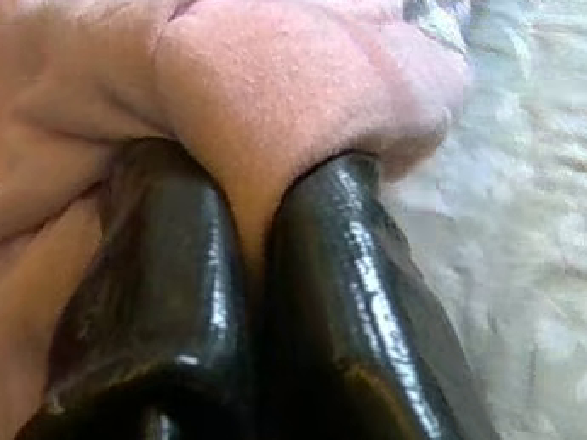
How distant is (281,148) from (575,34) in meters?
0.813

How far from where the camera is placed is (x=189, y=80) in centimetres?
7.5

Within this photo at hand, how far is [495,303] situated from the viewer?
500mm

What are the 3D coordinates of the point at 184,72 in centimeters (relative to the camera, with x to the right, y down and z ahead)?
(-1.2, -1.6, 7.5)

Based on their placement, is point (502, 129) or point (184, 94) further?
point (502, 129)

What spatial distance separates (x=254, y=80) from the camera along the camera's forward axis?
0.073 m

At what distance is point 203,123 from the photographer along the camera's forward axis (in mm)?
71

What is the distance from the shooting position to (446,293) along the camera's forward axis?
0.501 m

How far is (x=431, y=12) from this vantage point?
701 mm

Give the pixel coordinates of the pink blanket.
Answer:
(267, 65)

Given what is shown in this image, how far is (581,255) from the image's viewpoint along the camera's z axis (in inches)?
21.55

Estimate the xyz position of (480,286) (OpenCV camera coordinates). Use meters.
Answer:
(0.134, 0.049, 0.509)

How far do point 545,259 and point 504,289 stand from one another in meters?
0.052

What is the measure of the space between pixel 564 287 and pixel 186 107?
1.630 feet

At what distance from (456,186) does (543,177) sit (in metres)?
0.082

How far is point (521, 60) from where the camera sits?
0.743 metres
